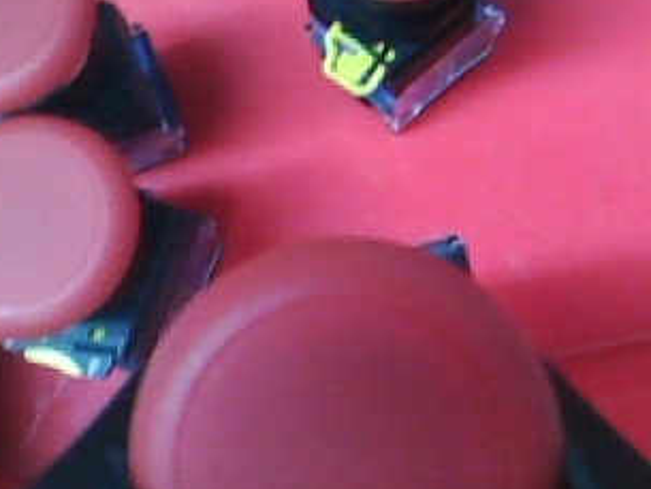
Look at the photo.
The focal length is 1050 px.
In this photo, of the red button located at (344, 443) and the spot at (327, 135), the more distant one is the spot at (327, 135).
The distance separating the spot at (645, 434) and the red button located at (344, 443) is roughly five inches.
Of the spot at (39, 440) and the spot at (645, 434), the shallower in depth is the spot at (645, 434).
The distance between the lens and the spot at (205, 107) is ten inches.
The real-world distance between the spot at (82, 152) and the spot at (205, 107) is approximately three inches.
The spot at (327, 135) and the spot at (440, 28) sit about two inches from each other.
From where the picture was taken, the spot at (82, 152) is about seven inches away.
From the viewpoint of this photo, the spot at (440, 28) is nine inches away.
